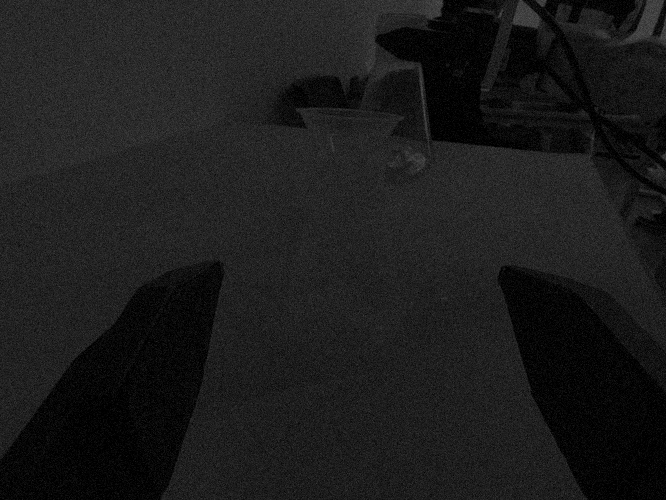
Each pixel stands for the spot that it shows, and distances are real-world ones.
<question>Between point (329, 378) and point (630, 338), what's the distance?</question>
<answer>19.2 cm</answer>
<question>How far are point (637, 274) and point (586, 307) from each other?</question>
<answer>38.6 cm</answer>
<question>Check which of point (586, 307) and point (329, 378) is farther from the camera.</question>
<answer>Point (329, 378)</answer>
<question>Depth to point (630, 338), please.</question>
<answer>6.5 cm</answer>
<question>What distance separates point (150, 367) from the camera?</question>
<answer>6.3 cm</answer>
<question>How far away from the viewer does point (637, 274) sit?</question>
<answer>37.5 cm</answer>
